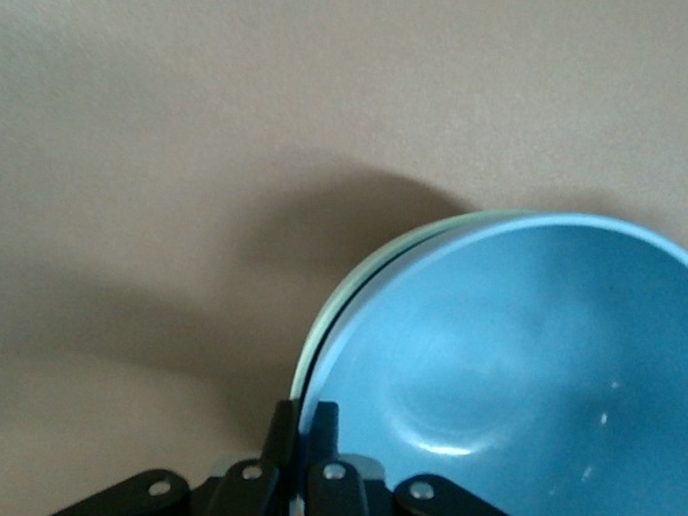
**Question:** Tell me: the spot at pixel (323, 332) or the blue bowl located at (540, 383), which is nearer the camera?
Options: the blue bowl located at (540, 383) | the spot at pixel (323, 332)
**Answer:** the spot at pixel (323, 332)

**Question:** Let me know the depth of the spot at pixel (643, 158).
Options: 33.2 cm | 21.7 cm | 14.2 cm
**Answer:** 21.7 cm

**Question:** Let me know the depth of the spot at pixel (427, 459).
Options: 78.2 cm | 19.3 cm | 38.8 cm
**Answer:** 19.3 cm

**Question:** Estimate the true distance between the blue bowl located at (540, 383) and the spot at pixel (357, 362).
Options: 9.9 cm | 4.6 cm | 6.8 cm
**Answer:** 6.8 cm

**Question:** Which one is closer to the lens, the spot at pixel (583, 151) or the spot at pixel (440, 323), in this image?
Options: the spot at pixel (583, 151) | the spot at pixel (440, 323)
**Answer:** the spot at pixel (440, 323)

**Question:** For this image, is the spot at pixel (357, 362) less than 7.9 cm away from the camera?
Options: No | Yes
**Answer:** No

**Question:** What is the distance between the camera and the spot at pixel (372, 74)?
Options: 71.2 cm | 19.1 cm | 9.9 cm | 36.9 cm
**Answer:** 19.1 cm

